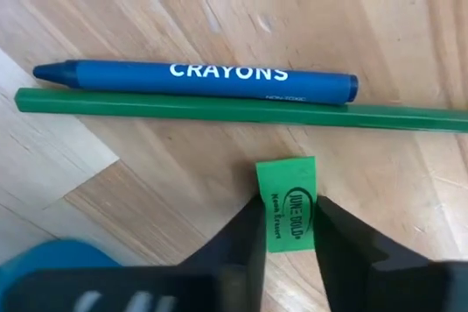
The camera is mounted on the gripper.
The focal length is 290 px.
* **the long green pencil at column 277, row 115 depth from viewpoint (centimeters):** 8.0
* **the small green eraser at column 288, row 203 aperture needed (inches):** 0.7
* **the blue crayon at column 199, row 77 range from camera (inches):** 2.9
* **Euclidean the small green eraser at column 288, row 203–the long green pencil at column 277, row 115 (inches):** 1.2
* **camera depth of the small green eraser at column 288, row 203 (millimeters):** 95
